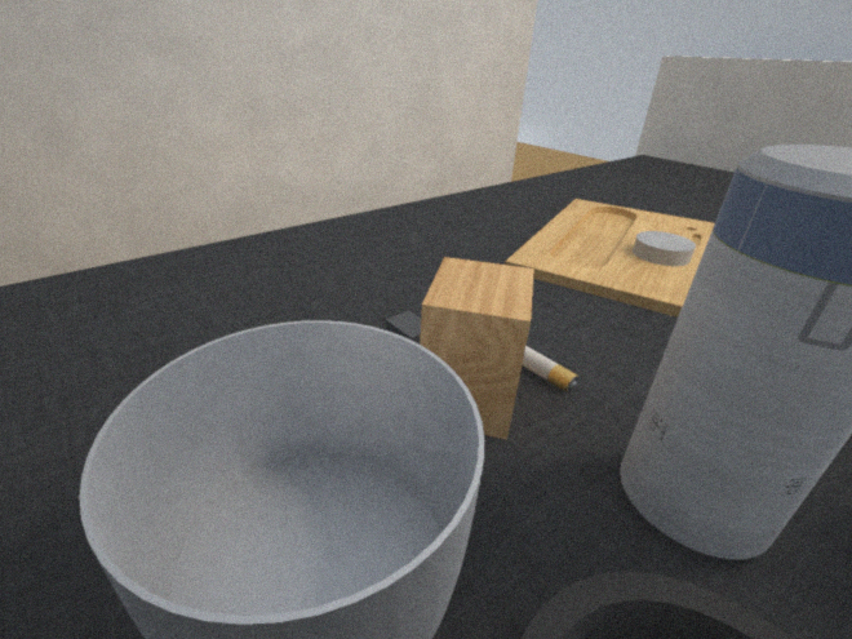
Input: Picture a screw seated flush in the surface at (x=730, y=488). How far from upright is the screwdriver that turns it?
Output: Roughly 90°
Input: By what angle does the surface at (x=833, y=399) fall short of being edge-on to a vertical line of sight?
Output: Roughly 0°
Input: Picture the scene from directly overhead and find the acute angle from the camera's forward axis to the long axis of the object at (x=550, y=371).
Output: Roughly 44°
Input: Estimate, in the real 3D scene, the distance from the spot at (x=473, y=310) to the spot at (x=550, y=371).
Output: Roughly 0.08m
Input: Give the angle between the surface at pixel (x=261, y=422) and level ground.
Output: Roughly 85°
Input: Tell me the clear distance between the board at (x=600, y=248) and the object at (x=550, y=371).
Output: Roughly 0.10m
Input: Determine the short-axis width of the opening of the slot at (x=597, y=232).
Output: Roughly 0.04m
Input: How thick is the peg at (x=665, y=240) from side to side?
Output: Roughly 0.04m
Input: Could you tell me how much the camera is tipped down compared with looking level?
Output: Roughly 32°
